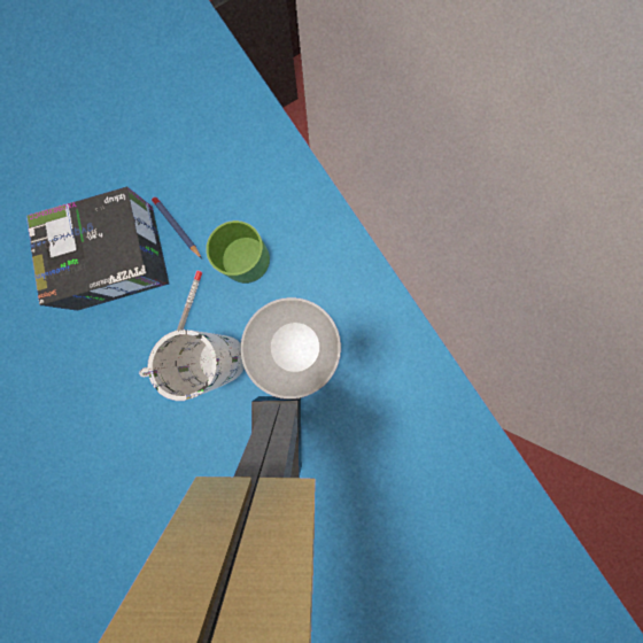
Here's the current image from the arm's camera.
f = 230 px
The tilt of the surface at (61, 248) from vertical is 90 degrees.
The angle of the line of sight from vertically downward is 6 degrees.
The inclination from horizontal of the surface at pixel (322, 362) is 50 degrees.
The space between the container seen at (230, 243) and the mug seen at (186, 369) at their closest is 7.6 cm.
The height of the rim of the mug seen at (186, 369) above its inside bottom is 8.5 cm.
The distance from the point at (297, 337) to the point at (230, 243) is 16.9 cm.
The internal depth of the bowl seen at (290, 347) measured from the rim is 3.6 cm.
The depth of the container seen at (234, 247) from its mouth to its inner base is 3.9 cm.
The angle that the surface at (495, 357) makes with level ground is 90 degrees.
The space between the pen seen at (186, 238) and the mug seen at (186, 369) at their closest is 11.5 cm.
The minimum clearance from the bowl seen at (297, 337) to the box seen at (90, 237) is 14.5 cm.
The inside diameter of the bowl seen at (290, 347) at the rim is 11.8 cm.
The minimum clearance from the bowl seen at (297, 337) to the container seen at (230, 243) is 4.8 cm.
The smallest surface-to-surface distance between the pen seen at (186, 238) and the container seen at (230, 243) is 2.8 cm.
